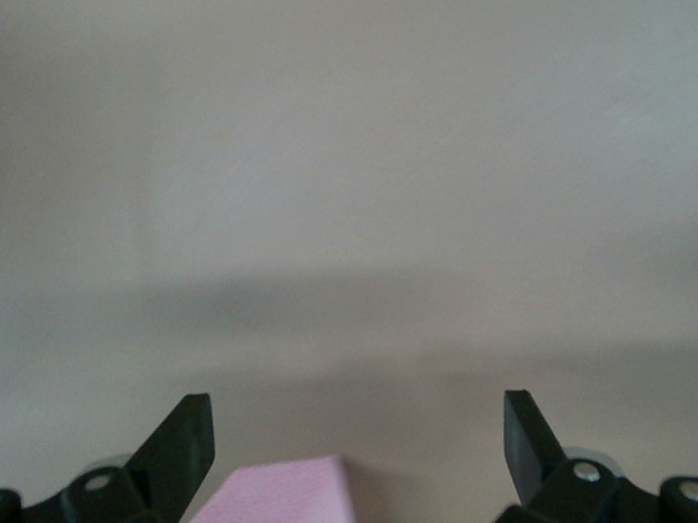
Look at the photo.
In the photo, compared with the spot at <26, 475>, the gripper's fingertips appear higher.
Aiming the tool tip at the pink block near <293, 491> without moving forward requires 3.9 cm to the left and 9.1 cm down.
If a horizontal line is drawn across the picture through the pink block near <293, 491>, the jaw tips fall above it.
